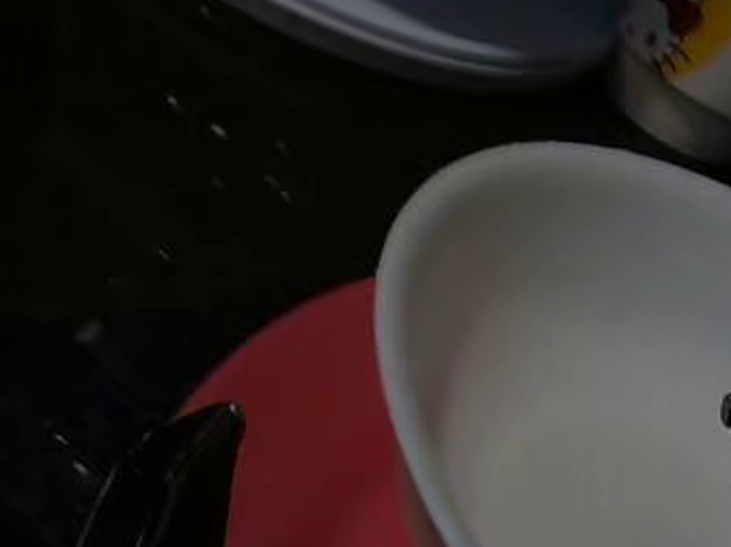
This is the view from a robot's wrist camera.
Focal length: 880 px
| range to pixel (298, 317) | 17 centimeters |
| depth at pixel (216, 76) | 26 centimeters |
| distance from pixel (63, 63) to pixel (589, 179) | 14 centimeters |
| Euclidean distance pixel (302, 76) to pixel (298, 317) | 12 centimeters |
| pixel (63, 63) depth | 23 centimeters |
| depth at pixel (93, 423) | 15 centimeters |
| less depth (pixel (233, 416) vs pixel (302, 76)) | Pixel (233, 416) |
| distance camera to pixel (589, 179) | 18 centimeters |
